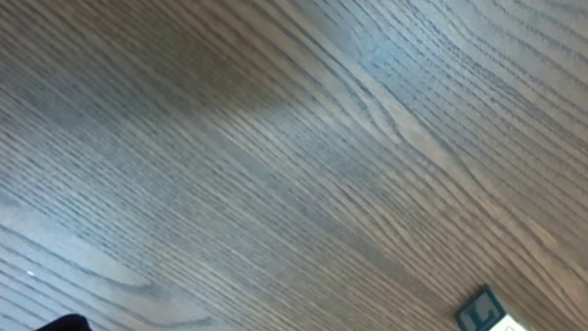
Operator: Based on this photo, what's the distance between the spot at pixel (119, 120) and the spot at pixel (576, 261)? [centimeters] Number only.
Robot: 28.1
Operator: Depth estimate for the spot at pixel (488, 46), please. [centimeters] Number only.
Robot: 25.8
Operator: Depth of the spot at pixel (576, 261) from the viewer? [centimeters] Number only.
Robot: 31.2
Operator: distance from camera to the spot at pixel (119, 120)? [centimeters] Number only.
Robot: 25.9
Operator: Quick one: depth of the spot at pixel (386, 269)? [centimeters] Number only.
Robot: 30.2
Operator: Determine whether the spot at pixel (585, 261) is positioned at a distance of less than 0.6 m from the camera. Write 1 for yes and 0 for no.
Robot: 1
